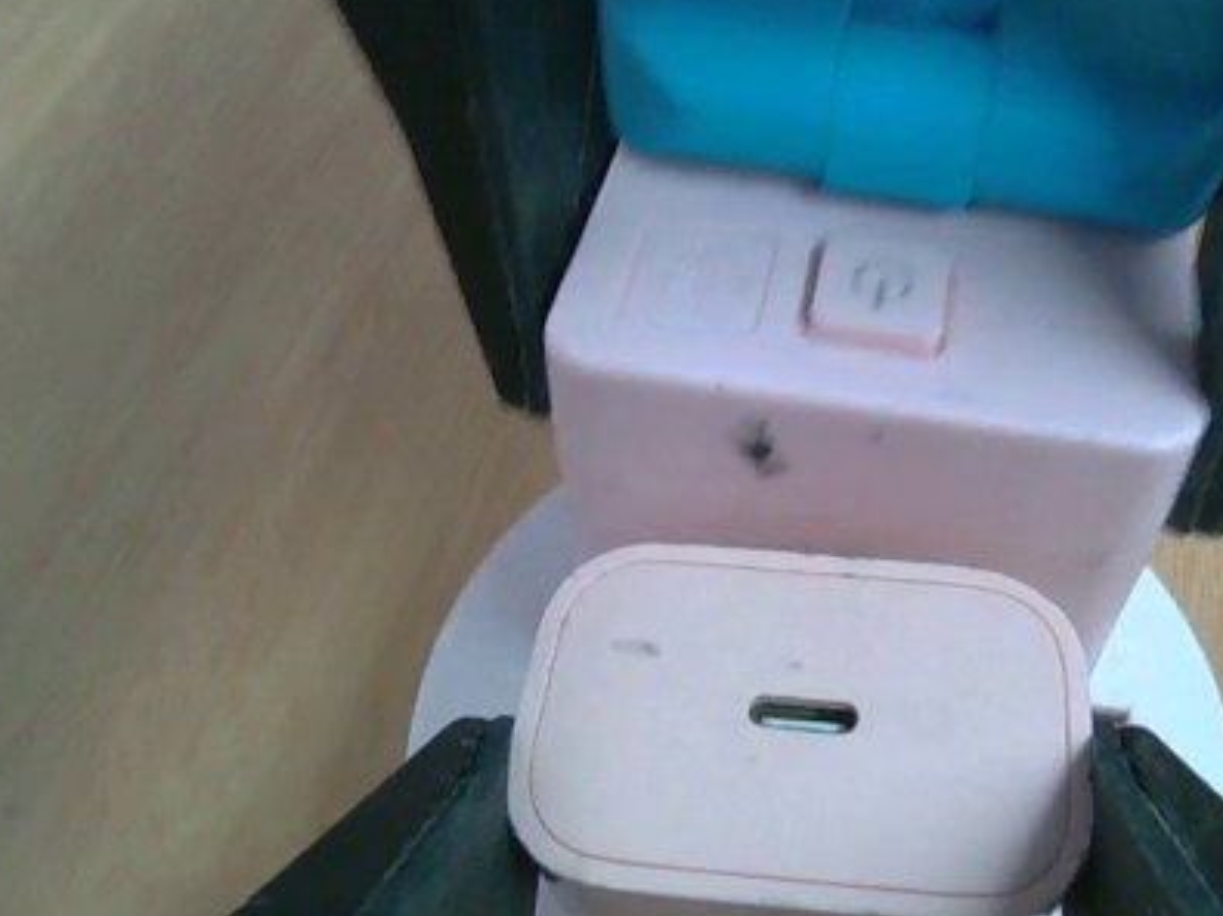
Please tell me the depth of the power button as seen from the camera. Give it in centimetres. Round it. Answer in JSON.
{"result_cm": 11}
